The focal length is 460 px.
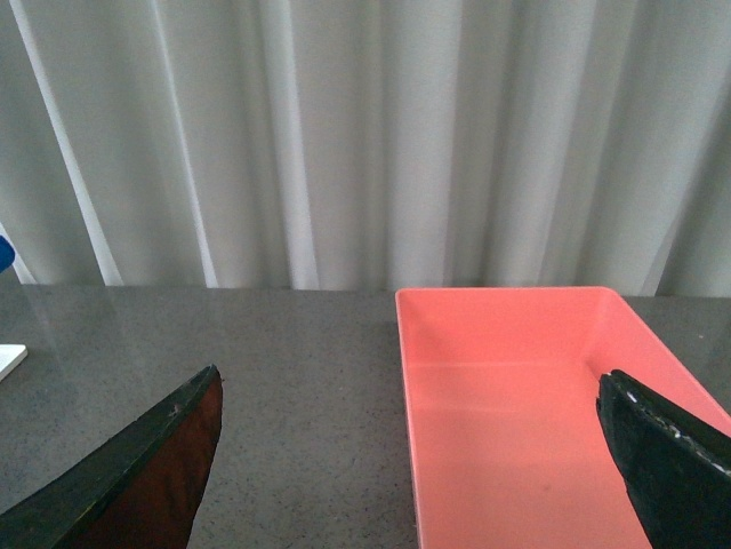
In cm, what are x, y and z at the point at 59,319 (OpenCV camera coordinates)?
(-43.0, 5.6, 63.4)

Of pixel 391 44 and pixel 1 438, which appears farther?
pixel 391 44

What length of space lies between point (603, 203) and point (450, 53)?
0.311 meters

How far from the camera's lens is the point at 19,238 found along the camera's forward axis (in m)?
0.683

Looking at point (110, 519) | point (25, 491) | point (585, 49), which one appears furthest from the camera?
point (585, 49)

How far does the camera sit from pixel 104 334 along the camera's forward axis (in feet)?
1.986

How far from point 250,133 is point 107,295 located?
13.12 inches

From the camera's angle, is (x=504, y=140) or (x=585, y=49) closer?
(x=585, y=49)

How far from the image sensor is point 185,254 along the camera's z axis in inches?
28.31

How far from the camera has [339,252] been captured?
685 mm

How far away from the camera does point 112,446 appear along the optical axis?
0.238ft

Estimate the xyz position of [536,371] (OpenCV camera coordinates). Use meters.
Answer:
(0.201, 0.107, 0.534)

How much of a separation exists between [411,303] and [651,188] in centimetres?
37.9

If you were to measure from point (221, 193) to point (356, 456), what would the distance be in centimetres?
40.7

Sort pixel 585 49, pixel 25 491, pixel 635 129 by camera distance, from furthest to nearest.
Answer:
pixel 635 129 > pixel 585 49 > pixel 25 491

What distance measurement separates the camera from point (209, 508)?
0.387 m

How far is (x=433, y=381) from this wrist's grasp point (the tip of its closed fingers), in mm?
438

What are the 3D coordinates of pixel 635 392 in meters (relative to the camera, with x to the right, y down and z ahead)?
(0.053, 0.022, 0.088)

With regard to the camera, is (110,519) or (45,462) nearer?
(110,519)

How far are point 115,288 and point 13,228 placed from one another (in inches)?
6.59

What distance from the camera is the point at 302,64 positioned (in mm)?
540

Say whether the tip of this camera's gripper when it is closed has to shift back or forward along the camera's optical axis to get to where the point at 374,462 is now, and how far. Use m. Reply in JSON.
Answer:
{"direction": "forward", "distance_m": 0.327}

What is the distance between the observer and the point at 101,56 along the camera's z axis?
569 millimetres

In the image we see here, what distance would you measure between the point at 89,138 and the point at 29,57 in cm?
10.7

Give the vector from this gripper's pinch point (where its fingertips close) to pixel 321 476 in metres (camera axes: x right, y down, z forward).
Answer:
(-0.048, 0.157, 0.314)

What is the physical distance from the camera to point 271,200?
670 millimetres

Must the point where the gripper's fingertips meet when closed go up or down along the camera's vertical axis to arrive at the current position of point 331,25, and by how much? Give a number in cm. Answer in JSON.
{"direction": "up", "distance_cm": 32.1}
